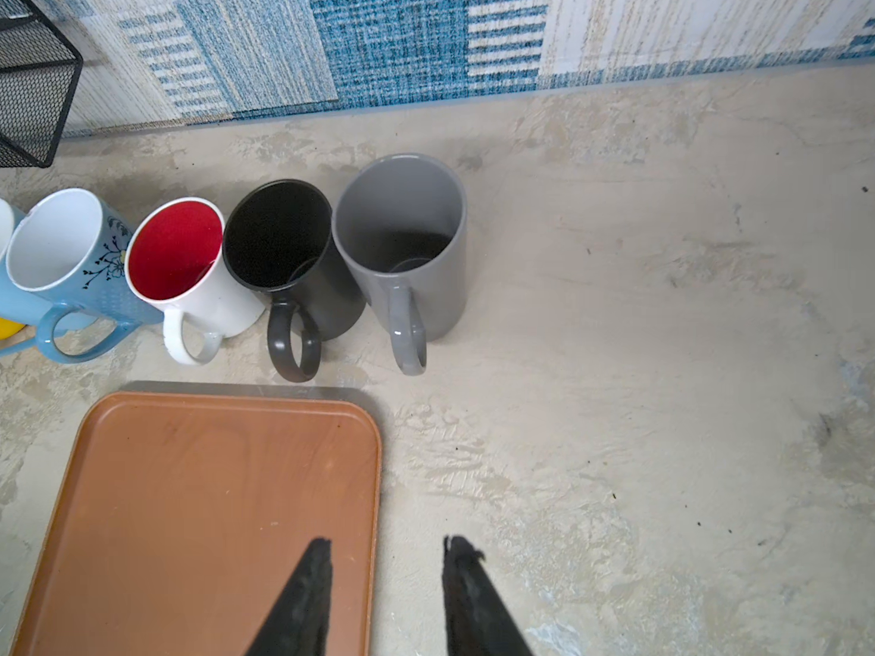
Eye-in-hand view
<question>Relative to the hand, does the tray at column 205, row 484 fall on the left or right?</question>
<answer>left</answer>
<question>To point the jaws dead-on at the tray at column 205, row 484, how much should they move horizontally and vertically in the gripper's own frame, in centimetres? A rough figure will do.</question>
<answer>left by 14 centimetres; down by 15 centimetres</answer>
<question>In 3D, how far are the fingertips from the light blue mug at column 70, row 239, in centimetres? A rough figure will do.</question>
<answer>38 centimetres</answer>
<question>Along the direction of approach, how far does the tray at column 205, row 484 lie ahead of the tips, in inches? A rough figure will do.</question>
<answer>7 inches</answer>
